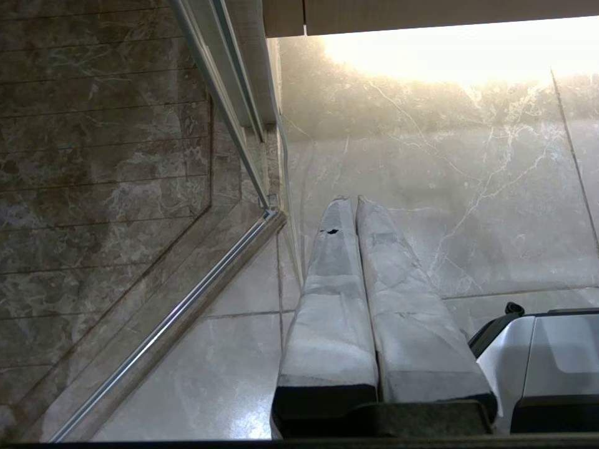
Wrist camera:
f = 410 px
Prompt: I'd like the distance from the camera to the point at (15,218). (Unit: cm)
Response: Around 73.0 centimetres.

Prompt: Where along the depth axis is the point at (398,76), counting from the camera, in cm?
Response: About 79.8 centimetres from the camera.

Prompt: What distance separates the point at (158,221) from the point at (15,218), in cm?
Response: I'd say 25.1 centimetres.

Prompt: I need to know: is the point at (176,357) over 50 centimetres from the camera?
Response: yes

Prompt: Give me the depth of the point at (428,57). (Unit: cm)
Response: 80.7 centimetres from the camera.

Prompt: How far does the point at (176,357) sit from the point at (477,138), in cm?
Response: Close to 65.8 centimetres.

